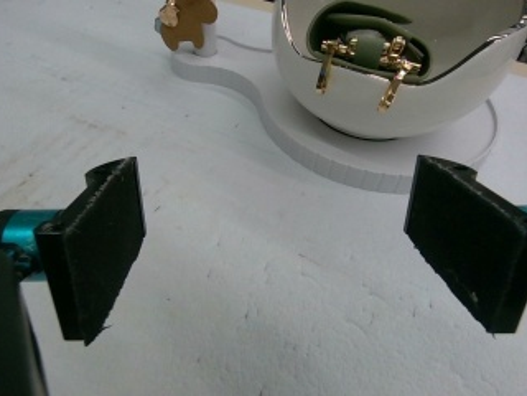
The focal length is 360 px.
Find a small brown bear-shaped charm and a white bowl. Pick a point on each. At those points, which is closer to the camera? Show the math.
Small brown bear-shaped charm: at (191, 18), depth ≈ 27.0 cm
White bowl: at (468, 32), depth ≈ 22.6 cm
Depths: 22.6 < 27.0
Closer to the camera: white bowl
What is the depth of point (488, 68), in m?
0.167
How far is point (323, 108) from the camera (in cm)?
20.0
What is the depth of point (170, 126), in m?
0.252
